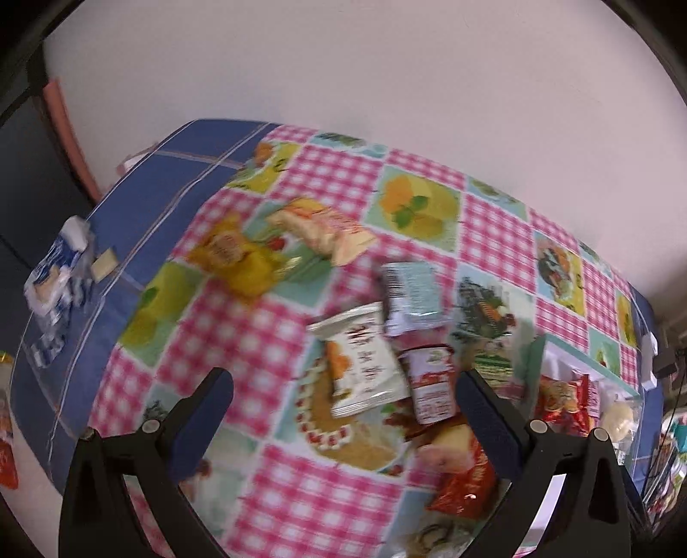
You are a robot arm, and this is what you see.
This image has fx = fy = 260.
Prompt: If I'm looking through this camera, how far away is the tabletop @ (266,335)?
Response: 23.3 cm.

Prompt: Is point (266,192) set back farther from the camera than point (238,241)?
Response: Yep.

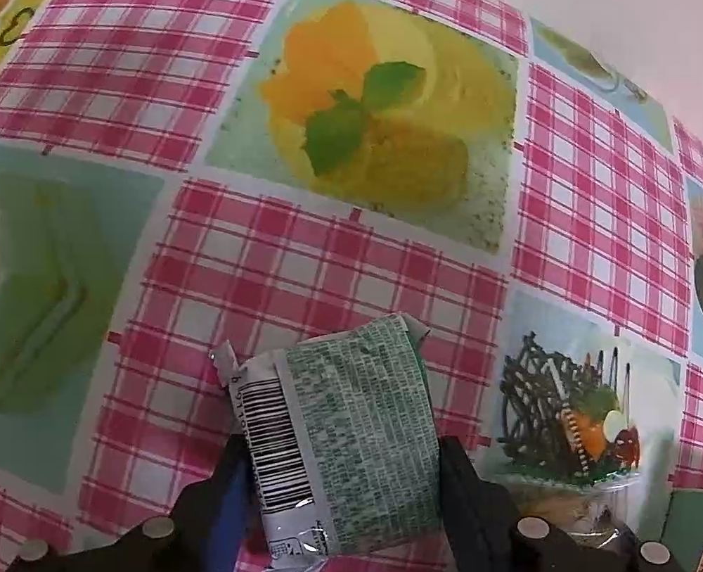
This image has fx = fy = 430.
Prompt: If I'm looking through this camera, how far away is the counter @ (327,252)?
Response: 14.4 cm.

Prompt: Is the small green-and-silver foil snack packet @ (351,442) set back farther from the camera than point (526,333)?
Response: Nope.

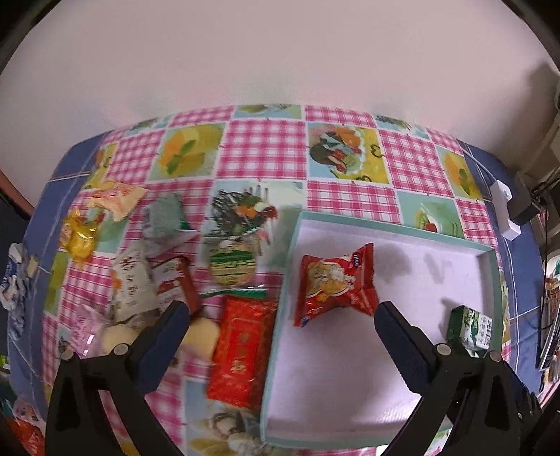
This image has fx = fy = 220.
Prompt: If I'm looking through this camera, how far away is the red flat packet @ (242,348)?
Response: 18.0 cm.

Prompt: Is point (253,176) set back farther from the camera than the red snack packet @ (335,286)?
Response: Yep.

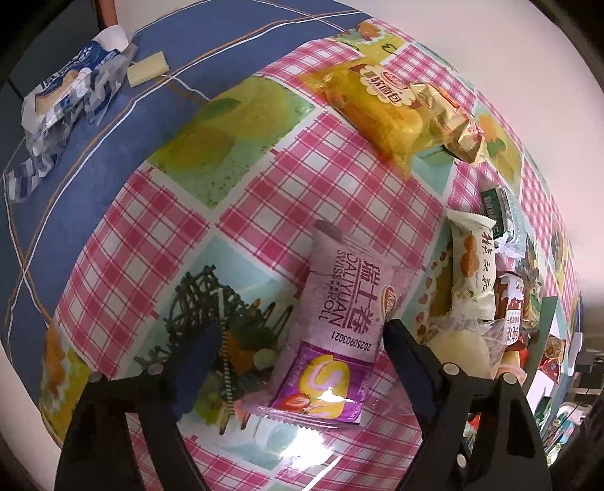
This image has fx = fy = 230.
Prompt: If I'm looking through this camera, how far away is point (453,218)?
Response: 14.8 cm.

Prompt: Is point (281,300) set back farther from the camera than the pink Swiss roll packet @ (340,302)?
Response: Yep.

